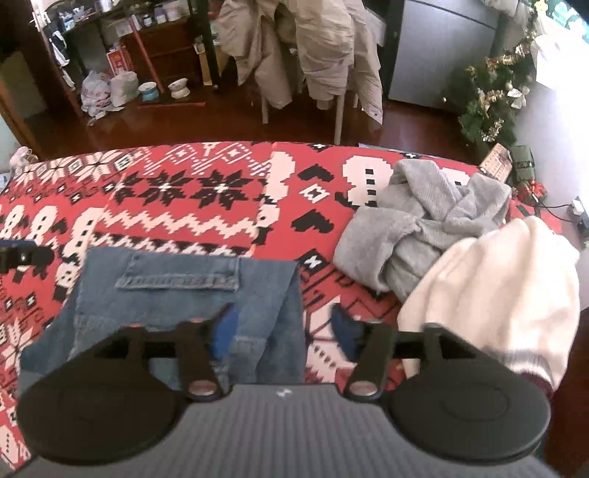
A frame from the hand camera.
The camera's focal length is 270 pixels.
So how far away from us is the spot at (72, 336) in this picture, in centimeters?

21.4 cm

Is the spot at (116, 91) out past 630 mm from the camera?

Yes

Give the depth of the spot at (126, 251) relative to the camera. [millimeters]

255 mm

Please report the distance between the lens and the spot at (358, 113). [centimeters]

121.6 cm

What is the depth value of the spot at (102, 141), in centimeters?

129.8 cm

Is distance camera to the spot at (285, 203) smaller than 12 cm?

No

